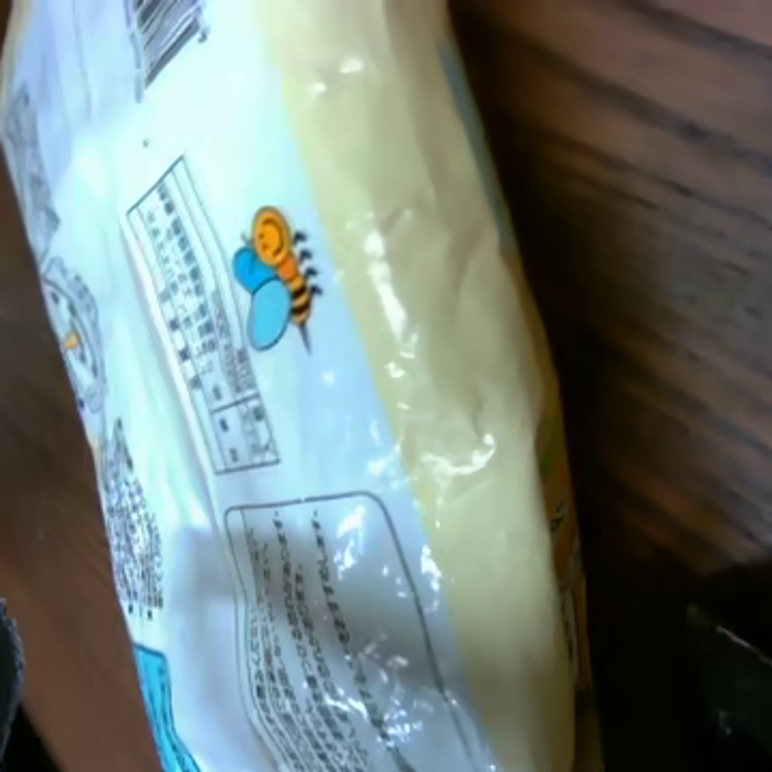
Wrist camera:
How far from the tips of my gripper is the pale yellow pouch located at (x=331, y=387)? It's 3.8 cm.
